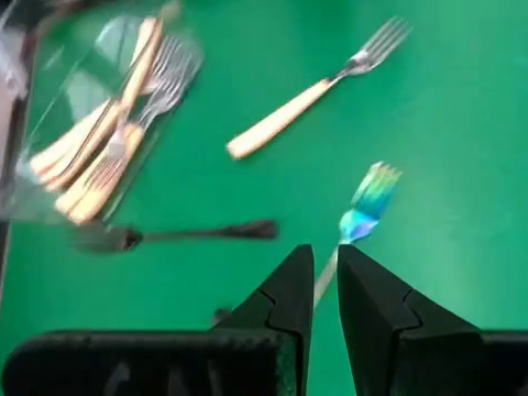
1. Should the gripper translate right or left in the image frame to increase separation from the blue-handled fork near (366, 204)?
left
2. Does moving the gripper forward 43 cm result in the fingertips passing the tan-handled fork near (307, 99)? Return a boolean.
True
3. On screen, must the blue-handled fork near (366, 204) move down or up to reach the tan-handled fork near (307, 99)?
up
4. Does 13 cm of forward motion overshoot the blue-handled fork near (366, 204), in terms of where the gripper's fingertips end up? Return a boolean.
False
